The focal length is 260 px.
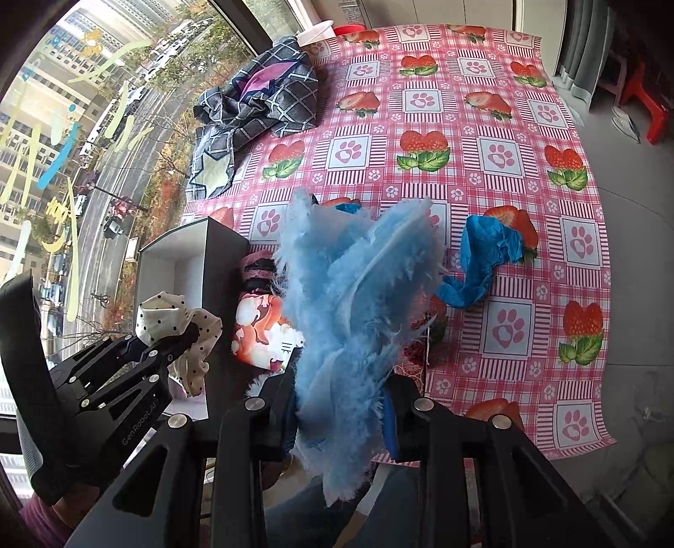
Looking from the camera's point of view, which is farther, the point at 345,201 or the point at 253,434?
the point at 345,201

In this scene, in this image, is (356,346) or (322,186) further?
(322,186)

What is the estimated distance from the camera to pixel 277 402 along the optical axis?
81mm

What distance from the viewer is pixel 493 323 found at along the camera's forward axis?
0.906 feet

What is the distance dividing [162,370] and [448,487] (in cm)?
16.4

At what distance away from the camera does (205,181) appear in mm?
468

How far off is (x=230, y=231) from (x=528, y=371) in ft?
1.515

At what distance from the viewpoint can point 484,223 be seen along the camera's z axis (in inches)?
10.51

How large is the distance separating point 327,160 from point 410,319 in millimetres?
369

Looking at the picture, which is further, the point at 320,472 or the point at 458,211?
the point at 458,211

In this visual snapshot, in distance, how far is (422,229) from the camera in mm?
98

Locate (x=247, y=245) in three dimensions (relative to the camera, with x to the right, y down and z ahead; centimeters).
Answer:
(-15.4, -7.0, 40.9)

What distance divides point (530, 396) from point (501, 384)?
0.157ft

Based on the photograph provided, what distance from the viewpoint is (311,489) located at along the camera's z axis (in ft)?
1.376

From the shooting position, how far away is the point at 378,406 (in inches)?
3.41

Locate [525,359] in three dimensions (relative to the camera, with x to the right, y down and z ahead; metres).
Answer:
(0.229, 0.088, 0.253)

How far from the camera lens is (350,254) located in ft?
0.317

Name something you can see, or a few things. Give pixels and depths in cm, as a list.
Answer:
- blue fluff [358, 287]: 9.1 cm
